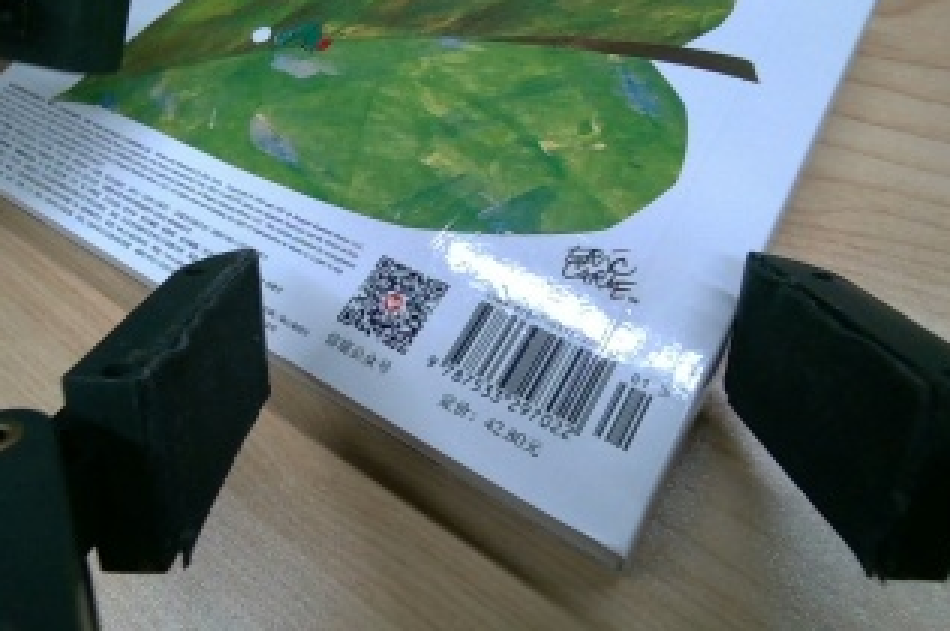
Query: For a two-finger grasp, how wide is the barcode at (509, 353)?
Result: 1.0 cm
Query: Longest side of the barcode at (509, 353) — how long?
Result: around 2.2 cm
Query: Which is farther out, the barcode at (509, 353) or the book?
Result: The book is the more distant one.
